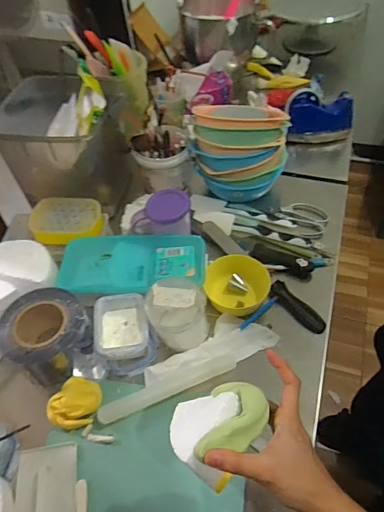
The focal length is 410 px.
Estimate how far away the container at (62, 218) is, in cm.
83.2
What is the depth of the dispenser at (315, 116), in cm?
103.1
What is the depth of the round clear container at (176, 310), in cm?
66.8
